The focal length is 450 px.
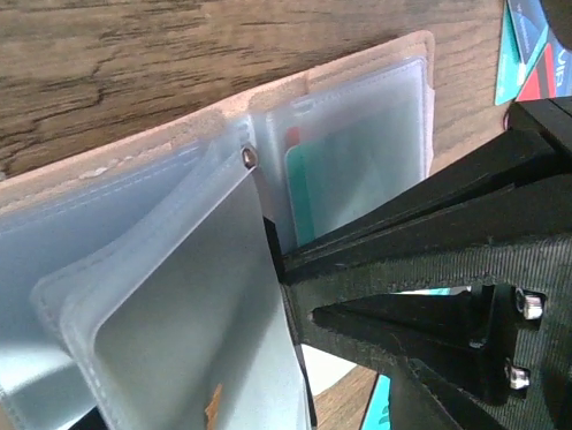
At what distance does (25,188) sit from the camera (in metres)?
0.080

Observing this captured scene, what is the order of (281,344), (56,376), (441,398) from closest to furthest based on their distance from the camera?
1. (441,398)
2. (56,376)
3. (281,344)

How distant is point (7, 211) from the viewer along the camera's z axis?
0.260ft

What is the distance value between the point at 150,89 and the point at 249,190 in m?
0.031

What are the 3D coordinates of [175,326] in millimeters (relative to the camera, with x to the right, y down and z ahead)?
(-18, 18, 74)

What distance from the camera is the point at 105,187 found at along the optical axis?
90 millimetres

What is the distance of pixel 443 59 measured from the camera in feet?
0.555

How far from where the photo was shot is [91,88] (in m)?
0.084

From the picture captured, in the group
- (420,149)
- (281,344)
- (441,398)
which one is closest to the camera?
(441,398)

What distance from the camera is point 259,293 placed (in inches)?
4.09

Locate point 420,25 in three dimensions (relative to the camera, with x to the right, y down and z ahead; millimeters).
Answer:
(46, -64, 154)

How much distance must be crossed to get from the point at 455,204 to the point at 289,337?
0.054 metres

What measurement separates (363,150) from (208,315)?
0.079 metres

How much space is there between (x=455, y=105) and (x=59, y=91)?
6.02 inches

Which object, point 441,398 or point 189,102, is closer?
point 441,398

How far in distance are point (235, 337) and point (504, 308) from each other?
5.9cm

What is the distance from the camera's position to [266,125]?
0.372 feet

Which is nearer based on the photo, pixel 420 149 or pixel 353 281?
pixel 353 281

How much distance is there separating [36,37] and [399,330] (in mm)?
106

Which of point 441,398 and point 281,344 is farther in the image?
point 281,344

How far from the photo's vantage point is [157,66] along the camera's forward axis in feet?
0.303

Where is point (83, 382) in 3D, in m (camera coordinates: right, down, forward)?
(-0.044, 0.036, 0.095)

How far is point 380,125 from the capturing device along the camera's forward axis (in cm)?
14.5
